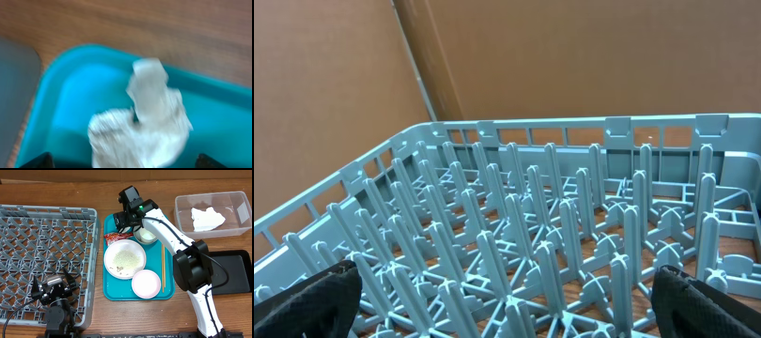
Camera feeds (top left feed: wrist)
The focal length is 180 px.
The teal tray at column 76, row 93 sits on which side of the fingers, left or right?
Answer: Left.
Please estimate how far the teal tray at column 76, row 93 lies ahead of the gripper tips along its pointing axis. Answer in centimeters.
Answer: I'd say 8.7 centimeters.
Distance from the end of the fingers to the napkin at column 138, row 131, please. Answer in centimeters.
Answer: Roughly 3.9 centimeters.
